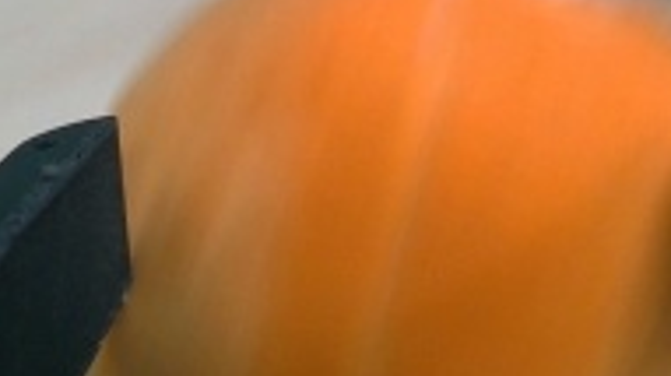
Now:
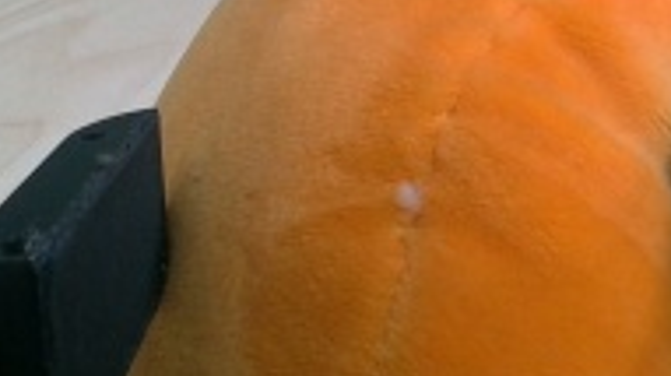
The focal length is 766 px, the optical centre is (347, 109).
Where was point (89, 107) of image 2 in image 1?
out of view
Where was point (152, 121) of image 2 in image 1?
on the gripper
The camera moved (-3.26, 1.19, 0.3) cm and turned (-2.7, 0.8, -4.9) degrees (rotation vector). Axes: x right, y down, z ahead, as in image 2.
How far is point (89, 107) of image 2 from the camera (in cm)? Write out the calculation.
Match in image 1: out of view, so can't triangulate
Estimated depth ≈ 18.8 cm
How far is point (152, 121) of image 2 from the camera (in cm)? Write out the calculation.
Match in image 1: it moves with the camera, so can't triangulate
Estimated depth ≈ 9.1 cm
